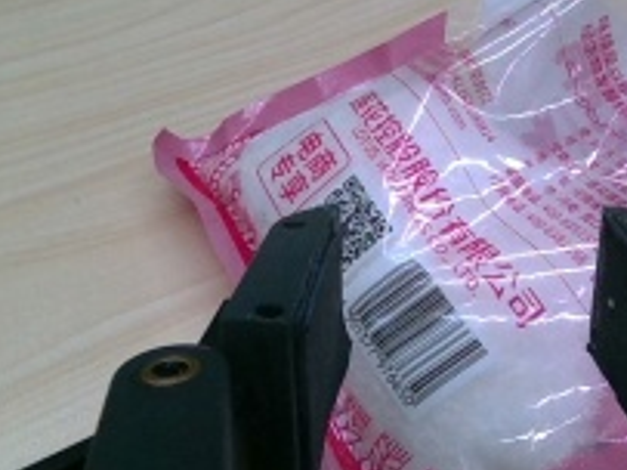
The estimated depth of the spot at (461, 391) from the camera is 0.14 m.
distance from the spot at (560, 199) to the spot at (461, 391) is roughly 0.06 m
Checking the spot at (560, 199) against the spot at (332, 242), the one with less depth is the spot at (332, 242).
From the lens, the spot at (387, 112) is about 0.18 m away.
